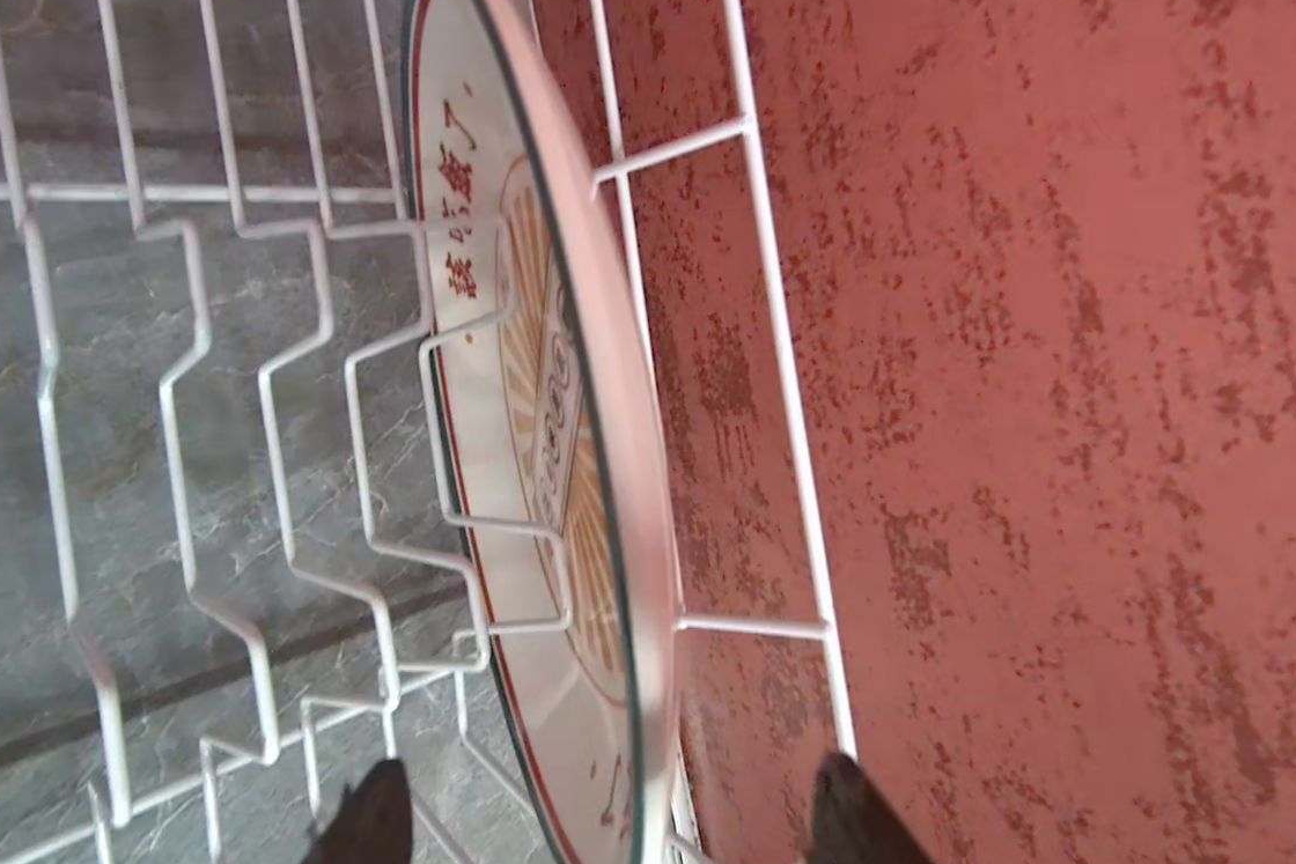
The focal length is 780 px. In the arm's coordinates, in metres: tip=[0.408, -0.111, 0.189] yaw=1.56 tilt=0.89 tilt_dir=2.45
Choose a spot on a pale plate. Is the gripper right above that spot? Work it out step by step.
Pale plate: at (549, 405)
Going straight down, the gripper lands at: (223, 637)
Error right in the image ≈ 0.048 m
Error up in the image ≈ 0.059 m
Image right, in the arm's axes = (cos(yaw), sin(yaw)) = (cos(1.56), sin(1.56)) = (0.011, 1.000)
Image up, in the arm's axes = (-sin(yaw), cos(yaw)) = (-1.000, 0.011)
Move = error right × image right + error up × image up = 0.048 × (0.011, 1.000) + 0.059 × (-1.000, 0.011) = (-0.058, 0.049) m
Goal = tip + move = (0.408, -0.111) + (-0.058, 0.049) = (0.350, -0.062) m
Length of the move = √((-0.058)² + 0.049²) = 0.076 m
Lined up (within 0.02 m)? 0.076 ≥ 0.02, so no
